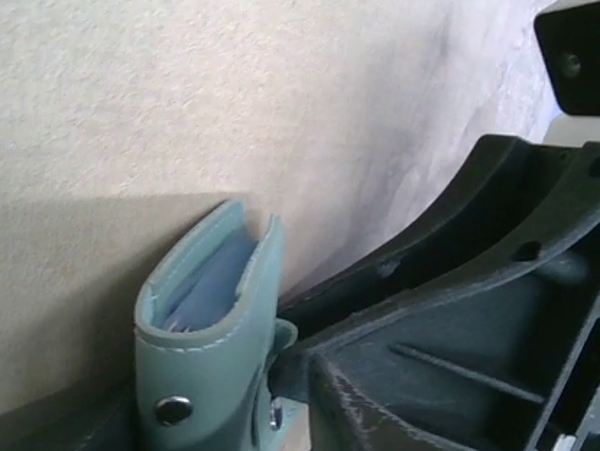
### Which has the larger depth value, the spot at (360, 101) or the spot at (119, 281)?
The spot at (360, 101)

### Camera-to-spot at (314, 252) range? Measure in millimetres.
214 mm

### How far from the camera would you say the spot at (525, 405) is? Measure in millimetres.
169 mm

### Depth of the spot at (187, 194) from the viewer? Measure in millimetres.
143 mm

